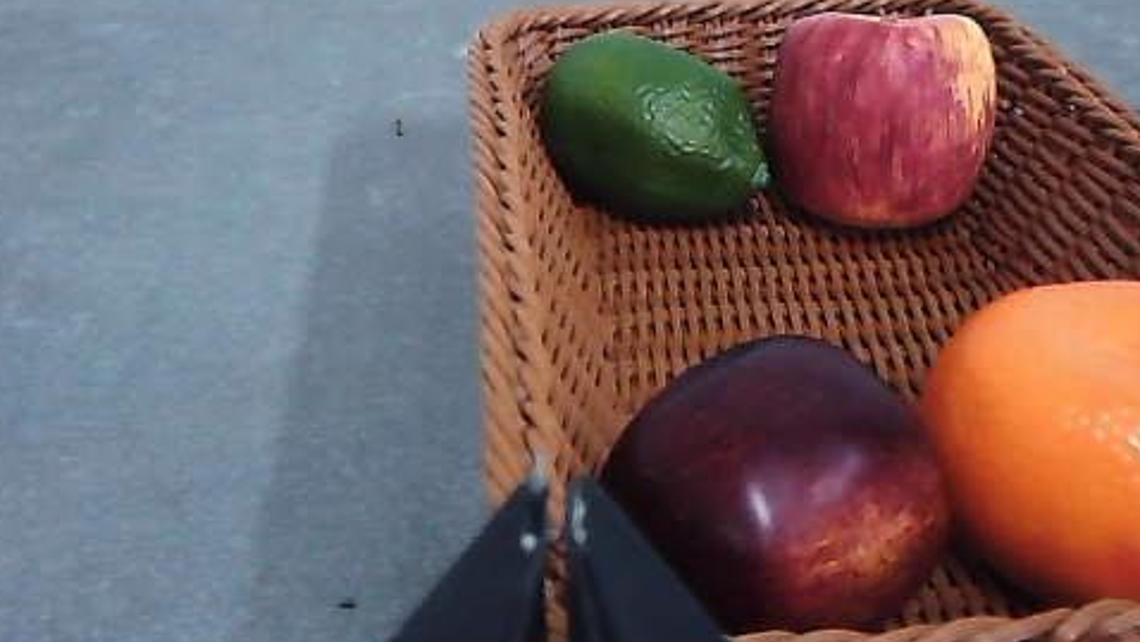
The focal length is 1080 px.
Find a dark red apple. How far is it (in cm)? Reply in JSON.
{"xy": [778, 473], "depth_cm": 19.7}
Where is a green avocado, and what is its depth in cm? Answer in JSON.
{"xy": [649, 134], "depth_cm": 34.6}
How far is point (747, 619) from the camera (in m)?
0.195
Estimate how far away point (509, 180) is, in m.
0.295
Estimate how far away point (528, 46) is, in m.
0.389
